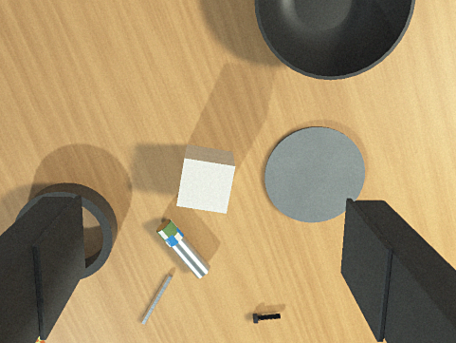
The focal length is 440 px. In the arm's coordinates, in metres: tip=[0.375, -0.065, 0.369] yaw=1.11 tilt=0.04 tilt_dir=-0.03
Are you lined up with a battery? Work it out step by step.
Battery: pixel (183, 248)
Going straight down, the gripper lands at: (211, 88)
Offset right in the picture ≈ -0.025 m
Offset up in the picture ≈ -0.156 m
Picture right, in the arm's axes = (cos(yaw), sin(yaw)) = (cos(1.11), sin(1.11)) = (0.445, 0.896)
Picture up, in the arm's axes = (-sin(yaw), cos(yaw)) = (-0.896, 0.445)
Move = offset right × picture right + offset up × picture up = -0.025 × (0.445, 0.896) + (-0.156) × (-0.896, 0.445) = (0.129, -0.092) m
Goal = tip + move = (0.375, -0.065) + (0.129, -0.092) = (0.504, -0.157) m
Length of the move = √(0.129² + (-0.092)²) = 0.158 m
Lined up (within 0.02 m)? 0.158 ≥ 0.02, so no
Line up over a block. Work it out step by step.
Block: pixel (206, 179)
Going straight down, the gripper lands at: (211, 88)
Offset right in the picture ≈ -0.004 m
Offset up in the picture ≈ -0.073 m
Picture right, in the arm's axes = (cos(yaw), sin(yaw)) = (cos(1.11), sin(1.11)) = (0.445, 0.896)
Picture up, in the arm's axes = (-sin(yaw), cos(yaw)) = (-0.896, 0.445)
Move = offset right × picture right + offset up × picture up = -0.004 × (0.445, 0.896) + (-0.073) × (-0.896, 0.445) = (0.064, -0.036) m
Goal = tip + move = (0.375, -0.065) + (0.064, -0.036) = (0.439, -0.101) m
Length of the move = √(0.064² + (-0.036)²) = 0.073 m
Lined up before moving (within 0.02 m)? 0.073 ≥ 0.02, so no
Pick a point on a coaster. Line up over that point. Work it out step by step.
Coaster: pixel (314, 174)
Going straight down, the gripper lands at: (211, 88)
Offset right in the picture ≈ 0.102 m
Offset up in the picture ≈ -0.083 m
Picture right, in the arm's axes = (cos(yaw), sin(yaw)) = (cos(1.11), sin(1.11)) = (0.445, 0.896)
Picture up, in the arm's axes = (-sin(yaw), cos(yaw)) = (-0.896, 0.445)
Move = offset right × picture right + offset up × picture up = 0.102 × (0.445, 0.896) + (-0.083) × (-0.896, 0.445) = (0.120, 0.054) m
Goal = tip + move = (0.375, -0.065) + (0.120, 0.054) = (0.495, -0.011) m
Length of the move = √(0.120² + 0.054²) = 0.132 m
Lined up before moving (within 0.02 m)? 0.132 ≥ 0.02, so no
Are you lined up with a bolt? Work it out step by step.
Bolt: pixel (265, 317)
Going straight down, the gripper lands at: (211, 88)
Offset right in the picture ≈ 0.060 m
Offset up in the picture ≈ -0.243 m
Picture right, in the arm's axes = (cos(yaw), sin(yaw)) = (cos(1.11), sin(1.11)) = (0.445, 0.896)
Picture up, in the arm's axes = (-sin(yaw), cos(yaw)) = (-0.896, 0.445)
Move = offset right × picture right + offset up × picture up = 0.060 × (0.445, 0.896) + (-0.243) × (-0.896, 0.445) = (0.244, -0.054) m
Goal = tip + move = (0.375, -0.065) + (0.244, -0.054) = (0.619, -0.119) m
Length of the move = √(0.244² + (-0.054)²) = 0.250 m
Lined up (within 0.02 m)? 0.250 ≥ 0.02, so no
